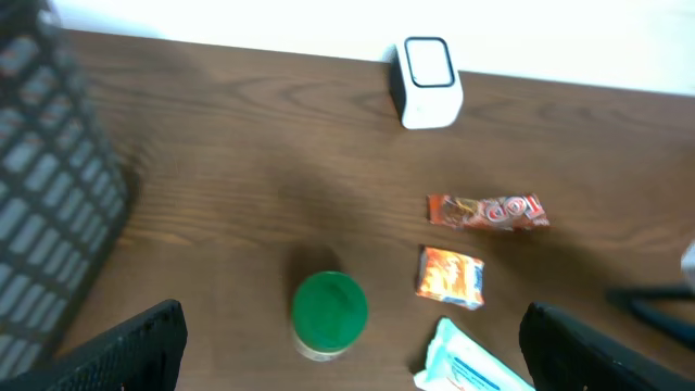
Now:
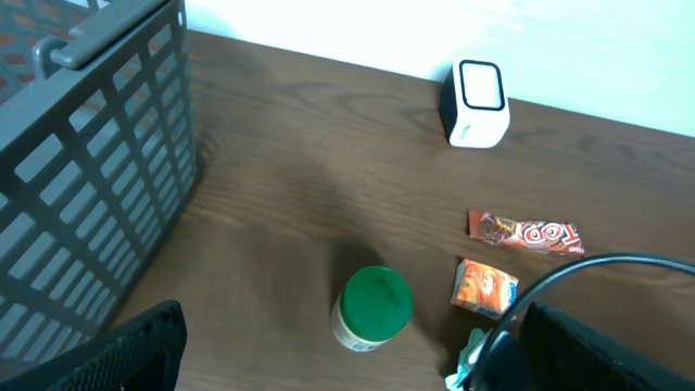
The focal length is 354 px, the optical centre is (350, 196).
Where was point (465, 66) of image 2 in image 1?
[410, 44]
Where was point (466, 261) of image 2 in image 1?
[428, 249]
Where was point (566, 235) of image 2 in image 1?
[529, 208]
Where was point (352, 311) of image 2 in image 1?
[304, 324]
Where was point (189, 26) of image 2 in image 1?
[111, 30]
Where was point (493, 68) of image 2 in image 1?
[440, 43]
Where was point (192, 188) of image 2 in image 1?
[128, 209]
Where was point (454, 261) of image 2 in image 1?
[417, 250]
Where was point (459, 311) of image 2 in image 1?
[425, 302]
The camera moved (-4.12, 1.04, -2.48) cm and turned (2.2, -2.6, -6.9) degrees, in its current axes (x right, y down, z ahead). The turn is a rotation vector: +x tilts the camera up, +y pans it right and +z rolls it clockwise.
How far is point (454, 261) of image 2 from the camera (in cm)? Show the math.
Match in image 1: (417, 250)
Lens distortion: small
Corrected for the turn = (417, 250) rotated by (-2.2, 2.6, 6.9) degrees = (426, 273)
Shift in x = 426 − 454 = -28 px
Pixels from centre = 426 − 350 = 76 px
Depth = (focal length × move right − pixels from centre × move ahead) ÷ shift = (354 × (-4.12) − 76 × (-2.48)) ÷ (-28) = (-1458.48 − (-188.48)) ÷ (-28) = -1270 ÷ (-28) = 45.4 cm
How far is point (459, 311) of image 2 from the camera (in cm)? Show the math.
Match in image 1: (425, 302)
Lens distortion: small
Corrected for the turn = (425, 302) rotated by (-2.2, 2.6, 6.9) degrees = (429, 328)
Shift in x = 429 − 459 = -30 px
Pixels from centre = 429 − 350 = 79 px
Depth = (focal length × move right − pixels from centre × move ahead) ÷ shift = (354 × (-4.12) − 79 × (-2.48)) ÷ (-30) = (-1458.48 − (-195.92)) ÷ (-30) = -1262.56 ÷ (-30) = 42.1 cm
